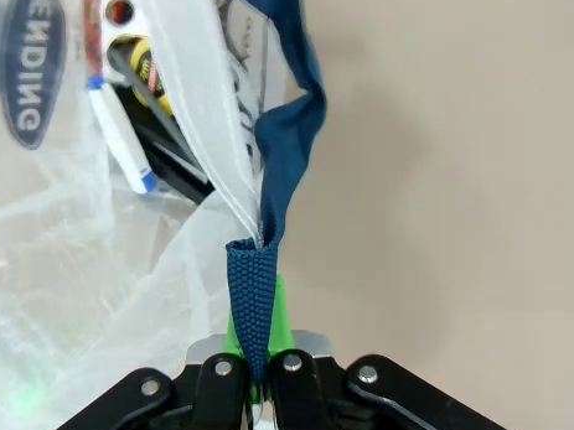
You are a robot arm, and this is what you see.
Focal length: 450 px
- What's the camera's distance to the surface at column 388, row 250?
(a) 0.380 m
(b) 0.574 m
- a
- what depth is the surface at column 288, row 423 at
(a) 0.039 m
(b) 0.018 m
(c) 0.083 m
- c
- What is the distance between the camera and the surface at column 564, row 203?
(a) 0.615 m
(b) 0.361 m
- b
- How far does the surface at column 428, row 239 lie from the point of view of this shot?
(a) 0.172 m
(b) 0.376 m
(c) 0.820 m
- b
- How far is the surface at column 388, row 250 from the surface at column 428, row 239?
(a) 0.023 m
(b) 0.058 m
(c) 0.092 m
(d) 0.037 m
- d
- For this image, is the surface at column 372, row 169 less than 0.25 m away from the camera?
(a) Yes
(b) No
- b
- Judging from the image, how far is the surface at column 372, row 169 from the surface at column 288, row 423?
(a) 0.302 m
(b) 1.130 m
(c) 0.469 m
(d) 0.728 m
- a
- Length of the straight line joining the surface at column 564, row 203 and the surface at column 553, row 307?
(a) 0.043 m
(b) 0.067 m
(c) 0.104 m
- c
